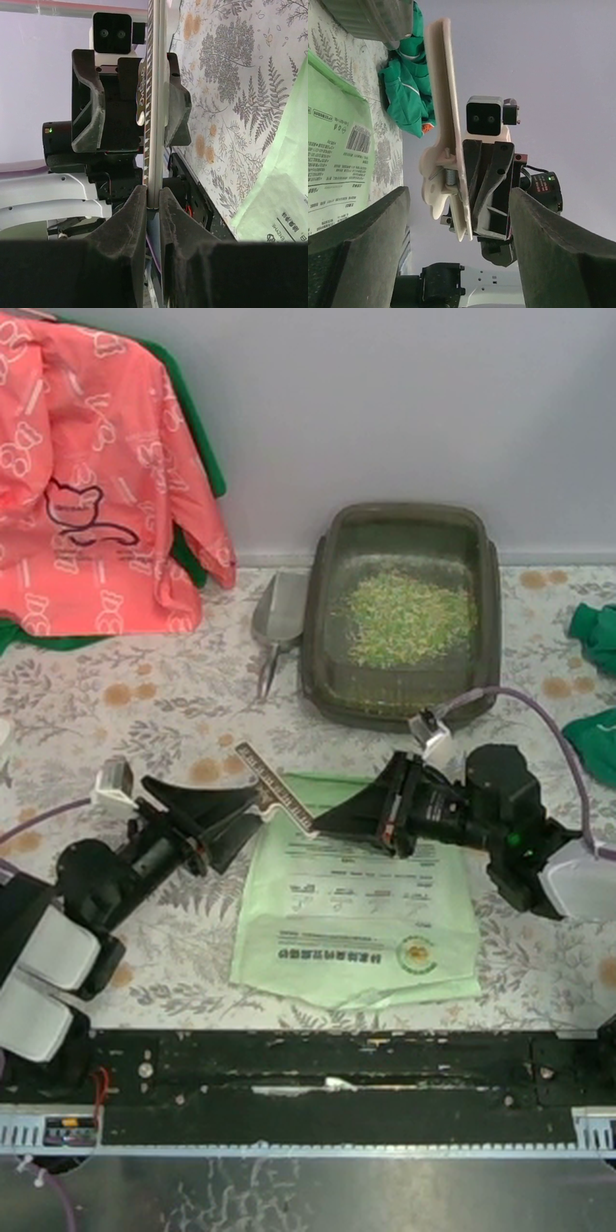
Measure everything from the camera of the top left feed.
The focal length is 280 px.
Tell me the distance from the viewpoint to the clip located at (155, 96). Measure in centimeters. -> approx. 14.6 cm
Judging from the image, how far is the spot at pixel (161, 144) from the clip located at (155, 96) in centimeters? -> approx. 2.6 cm
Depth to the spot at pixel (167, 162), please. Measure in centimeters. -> approx. 62.8 cm
